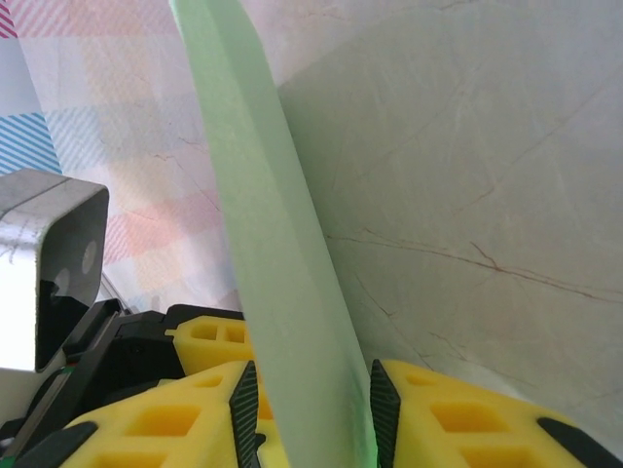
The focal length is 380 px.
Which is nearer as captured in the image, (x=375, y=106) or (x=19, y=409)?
(x=375, y=106)

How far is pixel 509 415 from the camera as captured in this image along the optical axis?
0.207 ft

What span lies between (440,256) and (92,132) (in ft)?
1.006

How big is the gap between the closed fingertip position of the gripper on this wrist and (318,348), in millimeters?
12

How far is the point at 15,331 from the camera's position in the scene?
0.096 metres

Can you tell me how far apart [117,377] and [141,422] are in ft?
0.270

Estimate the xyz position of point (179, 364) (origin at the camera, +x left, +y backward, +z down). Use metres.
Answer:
(0.048, -0.142, 0.048)

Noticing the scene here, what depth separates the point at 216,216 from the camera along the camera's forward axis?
0.602 ft

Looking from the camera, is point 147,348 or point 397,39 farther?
point 147,348

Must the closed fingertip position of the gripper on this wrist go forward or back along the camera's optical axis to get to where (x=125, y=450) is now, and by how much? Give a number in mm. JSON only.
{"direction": "back", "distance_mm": 36}

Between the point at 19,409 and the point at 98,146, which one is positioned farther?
the point at 98,146

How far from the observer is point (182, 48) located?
6.09 inches

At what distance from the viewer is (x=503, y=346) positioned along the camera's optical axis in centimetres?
8.9

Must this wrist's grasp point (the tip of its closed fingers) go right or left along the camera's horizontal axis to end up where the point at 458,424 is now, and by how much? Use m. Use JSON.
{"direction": "right", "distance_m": 0.027}

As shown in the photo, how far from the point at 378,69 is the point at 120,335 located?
0.411ft

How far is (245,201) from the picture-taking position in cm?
7.1

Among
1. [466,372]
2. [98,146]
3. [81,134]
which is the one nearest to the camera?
[466,372]

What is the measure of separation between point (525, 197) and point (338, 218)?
5.5cm

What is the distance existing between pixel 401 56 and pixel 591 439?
0.078 m

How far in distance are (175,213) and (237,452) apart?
0.171 meters

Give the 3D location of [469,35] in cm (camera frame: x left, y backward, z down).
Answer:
(-3.1, -7.2, -3.8)

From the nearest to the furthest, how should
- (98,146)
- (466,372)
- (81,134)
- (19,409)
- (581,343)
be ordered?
1. (581,343)
2. (466,372)
3. (19,409)
4. (98,146)
5. (81,134)

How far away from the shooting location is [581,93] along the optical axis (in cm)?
6.2

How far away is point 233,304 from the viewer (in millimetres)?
204

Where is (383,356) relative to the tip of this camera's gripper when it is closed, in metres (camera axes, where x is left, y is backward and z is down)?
(-0.023, -0.032, 0.004)

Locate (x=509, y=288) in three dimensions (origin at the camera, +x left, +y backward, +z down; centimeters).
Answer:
(-4.4, -8.3, 1.2)

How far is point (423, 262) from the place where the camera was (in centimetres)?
9.9
